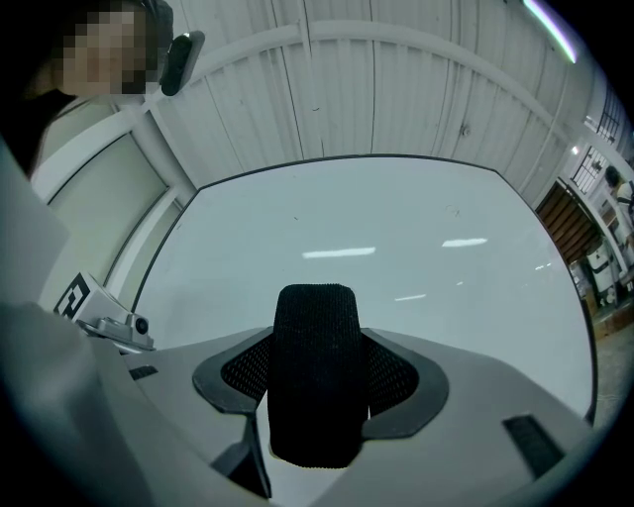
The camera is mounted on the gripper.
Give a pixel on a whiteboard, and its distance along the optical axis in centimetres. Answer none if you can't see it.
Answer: (396, 227), 26.3cm
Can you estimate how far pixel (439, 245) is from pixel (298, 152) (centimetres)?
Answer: 168.6cm.
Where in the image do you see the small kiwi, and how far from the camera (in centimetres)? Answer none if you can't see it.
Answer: none
